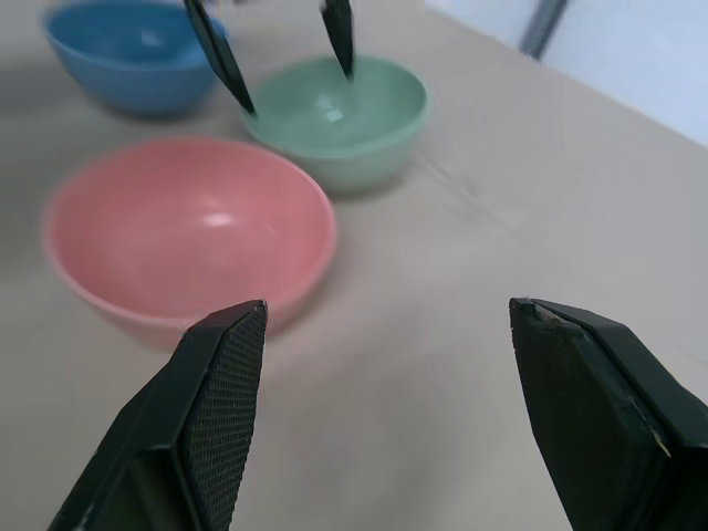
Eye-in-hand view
Between the point at (281, 315) and the pink bowl at (189, 232), what's the distance? -> As the crow flies, the point at (281, 315) to the pink bowl at (189, 232) is 10.1 centimeters.
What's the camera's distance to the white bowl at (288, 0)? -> I don't see any white bowl in this image.
Is distance camera to the point at (565, 283) smaller than 70 centimeters? -> yes
